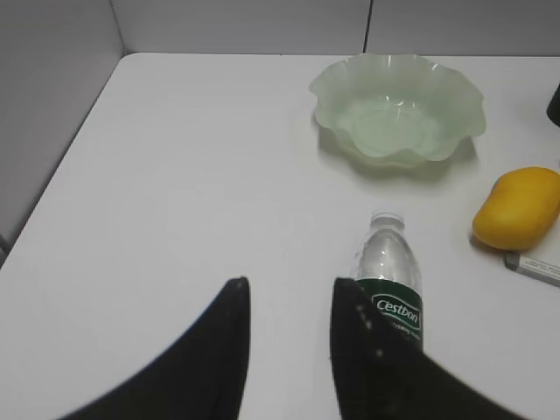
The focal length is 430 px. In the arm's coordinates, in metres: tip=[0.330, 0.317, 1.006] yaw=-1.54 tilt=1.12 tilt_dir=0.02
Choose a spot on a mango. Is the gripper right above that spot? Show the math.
Mango: at (518, 209)
Going straight down, the gripper lands: below the image
Gap right in the image ≈ 0.223 m
Gap up in the image ≈ 0.212 m
Image right, in the arm's axes = (cos(yaw), sin(yaw)) = (cos(-1.54), sin(-1.54)) = (0.031, -1.000)
Image up, in the arm's axes = (-sin(yaw), cos(yaw)) = (1.000, 0.031)
Move = gap right * image right + gap up * image up = 0.223 * (0.031, -1.000) + 0.212 * (1.000, 0.031) = (0.219, -0.216) m
Target = tip + move = (0.330, 0.317) + (0.219, -0.216) = (0.549, 0.101) m
Distance to move = sqrt(0.219^2 + (-0.216)^2) = 0.308 m
Lined up (within 0.02 m)? 0.308 >= 0.02, so no
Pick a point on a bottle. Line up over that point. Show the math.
Bottle: at (391, 280)
Going straight down, the gripper lands: below the image
Gap right in the image ≈ 0.093 m
Gap up in the image ≈ 0.135 m
Image right, in the arm's axes = (cos(yaw), sin(yaw)) = (cos(-1.54), sin(-1.54)) = (0.031, -1.000)
Image up, in the arm's axes = (-sin(yaw), cos(yaw)) = (1.000, 0.031)
Move = gap right * image right + gap up * image up = 0.093 * (0.031, -1.000) + 0.135 * (1.000, 0.031) = (0.138, -0.089) m
Target = tip + move = (0.330, 0.317) + (0.138, -0.089) = (0.468, 0.228) m
Distance to move = sqrt(0.138^2 + (-0.089)^2) = 0.164 m
Lined up before moving (within 0.02 m)? 0.164 >= 0.02, so no
